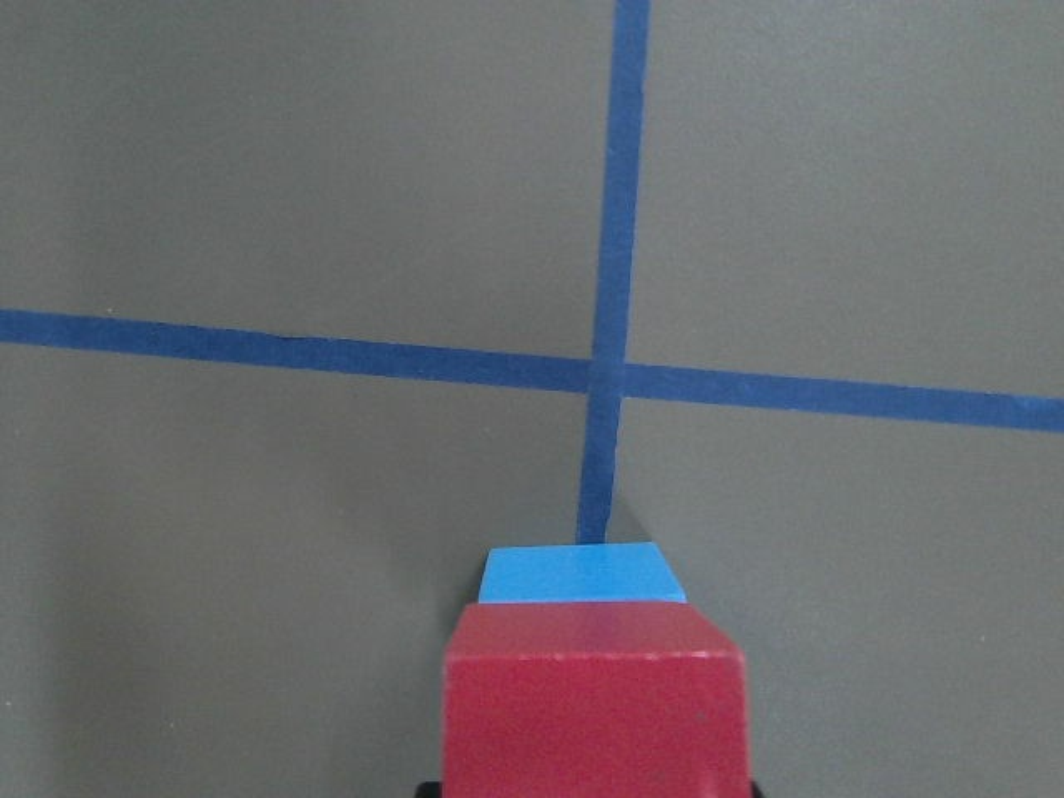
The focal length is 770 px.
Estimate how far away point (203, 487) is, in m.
0.233
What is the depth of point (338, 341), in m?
0.229
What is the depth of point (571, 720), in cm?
12.9
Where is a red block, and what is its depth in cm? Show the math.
Location: (615, 699)
Opposite edges: (444, 699), (743, 699)
Size in pixels = 743 - 444 = 299 px
Physical size ≈ 5.0 cm
Depth = focal length * physical size / size in pixels = 770 * 5.0 / 299 = 12.9 cm
